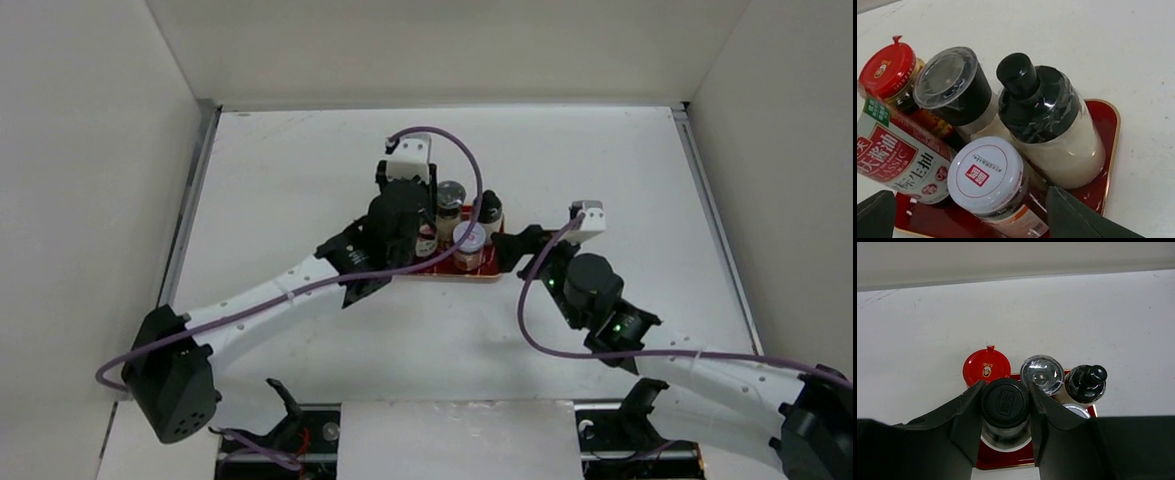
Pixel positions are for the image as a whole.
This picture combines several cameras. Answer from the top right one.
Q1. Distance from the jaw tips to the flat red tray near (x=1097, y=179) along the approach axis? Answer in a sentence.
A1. Along the gripper's pointing direction, the flat red tray near (x=1097, y=179) lies ahead of the fingertips by 0.101 meters.

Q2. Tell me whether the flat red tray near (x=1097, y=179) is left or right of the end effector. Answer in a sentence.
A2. To center on the flat red tray near (x=1097, y=179), the arm must translate right.

